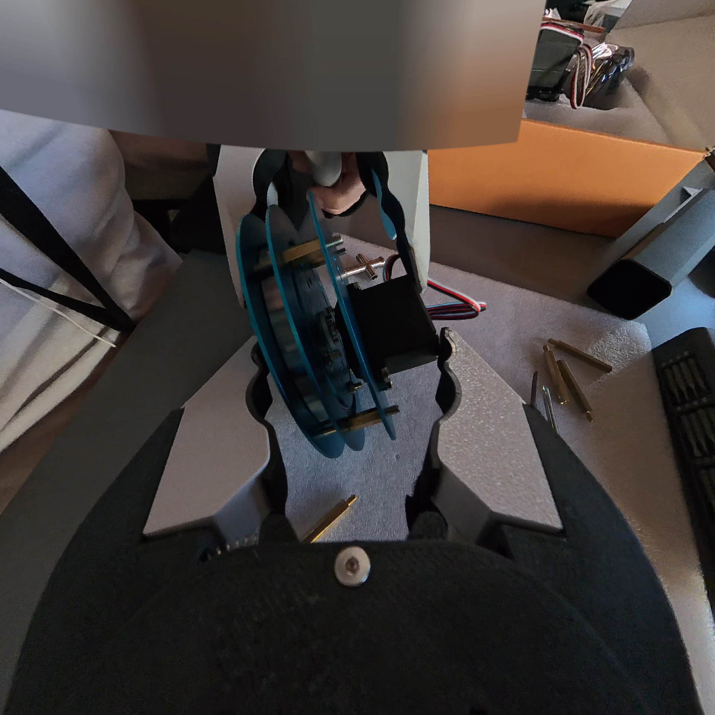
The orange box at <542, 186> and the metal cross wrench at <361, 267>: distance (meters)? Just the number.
0.19
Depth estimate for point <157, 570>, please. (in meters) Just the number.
0.05
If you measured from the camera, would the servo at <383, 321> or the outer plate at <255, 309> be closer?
outer plate
